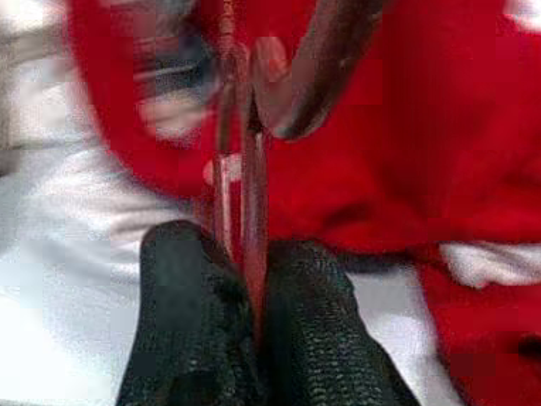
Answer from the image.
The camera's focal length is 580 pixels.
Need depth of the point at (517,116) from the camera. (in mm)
203
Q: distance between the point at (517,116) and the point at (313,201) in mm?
74
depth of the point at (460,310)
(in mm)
223
